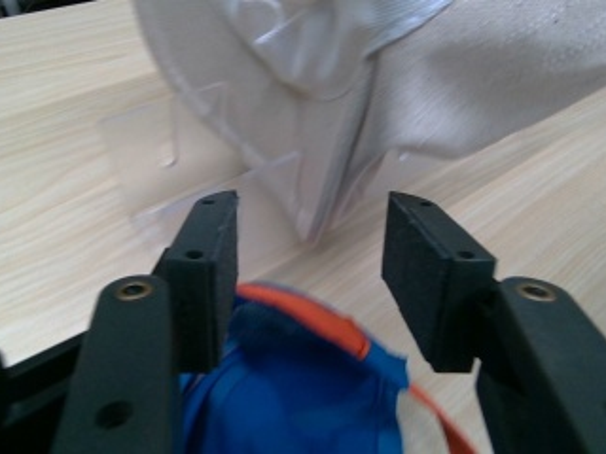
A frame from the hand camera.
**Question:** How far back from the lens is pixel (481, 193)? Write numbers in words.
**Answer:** Twenty-eight centimetres

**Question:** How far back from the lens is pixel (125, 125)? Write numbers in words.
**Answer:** Nineteen centimetres

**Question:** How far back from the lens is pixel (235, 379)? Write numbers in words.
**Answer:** Fifteen centimetres

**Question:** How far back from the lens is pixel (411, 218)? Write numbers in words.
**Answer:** Ten centimetres

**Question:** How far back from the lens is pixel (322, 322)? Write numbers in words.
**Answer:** Fifteen centimetres

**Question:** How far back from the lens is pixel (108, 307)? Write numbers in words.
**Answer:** Seven centimetres

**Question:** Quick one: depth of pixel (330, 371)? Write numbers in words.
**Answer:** Seventeen centimetres

